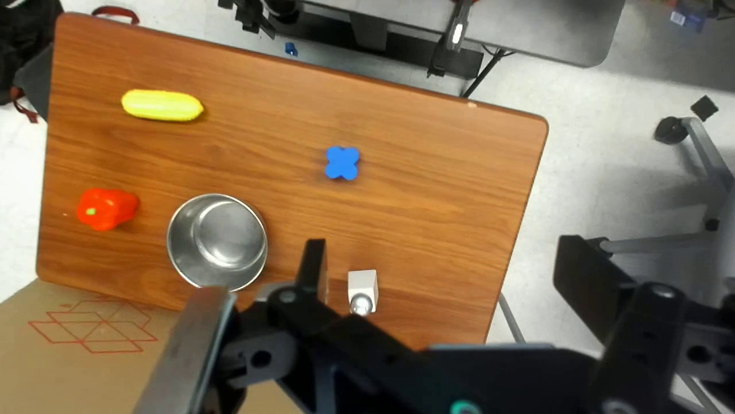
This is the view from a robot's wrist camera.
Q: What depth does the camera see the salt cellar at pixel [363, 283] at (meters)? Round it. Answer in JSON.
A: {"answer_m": 0.50}
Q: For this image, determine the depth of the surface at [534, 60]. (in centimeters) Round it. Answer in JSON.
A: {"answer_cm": 120}
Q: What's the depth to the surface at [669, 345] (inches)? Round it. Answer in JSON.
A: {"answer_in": 4}
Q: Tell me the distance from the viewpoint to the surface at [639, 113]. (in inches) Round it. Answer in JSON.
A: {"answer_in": 48}
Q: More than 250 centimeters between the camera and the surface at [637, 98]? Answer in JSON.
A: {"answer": false}
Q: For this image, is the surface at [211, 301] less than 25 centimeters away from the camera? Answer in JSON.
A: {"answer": true}
